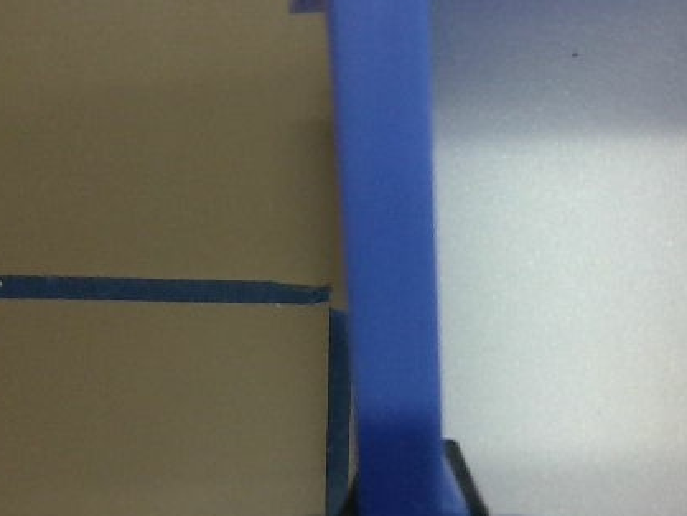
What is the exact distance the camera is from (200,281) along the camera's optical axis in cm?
32.5

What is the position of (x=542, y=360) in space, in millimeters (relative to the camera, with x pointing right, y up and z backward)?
(62, -32, -239)

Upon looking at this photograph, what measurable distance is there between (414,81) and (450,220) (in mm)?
147

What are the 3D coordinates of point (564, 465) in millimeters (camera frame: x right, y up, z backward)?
(70, -66, -247)

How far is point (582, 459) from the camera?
246 millimetres

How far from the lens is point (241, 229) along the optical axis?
1.055 ft

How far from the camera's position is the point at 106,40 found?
302 millimetres

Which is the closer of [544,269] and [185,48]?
[544,269]

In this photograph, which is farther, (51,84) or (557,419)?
(51,84)

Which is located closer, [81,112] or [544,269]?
[544,269]

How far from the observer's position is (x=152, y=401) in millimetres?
335

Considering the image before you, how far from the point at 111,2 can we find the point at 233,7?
48 mm

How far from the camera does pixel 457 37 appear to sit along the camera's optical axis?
21.6 cm

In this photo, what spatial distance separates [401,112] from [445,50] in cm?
14.2

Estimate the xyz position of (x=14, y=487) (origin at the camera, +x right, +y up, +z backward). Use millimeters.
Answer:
(-143, -99, -340)

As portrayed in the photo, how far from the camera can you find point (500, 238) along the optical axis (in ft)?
0.753

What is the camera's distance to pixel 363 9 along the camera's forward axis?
8.1 cm

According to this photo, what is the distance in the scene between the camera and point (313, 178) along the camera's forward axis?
31.9cm

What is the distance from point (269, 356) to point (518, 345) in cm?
13.1

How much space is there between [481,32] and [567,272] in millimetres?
77

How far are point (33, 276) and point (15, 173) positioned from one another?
4.3 centimetres
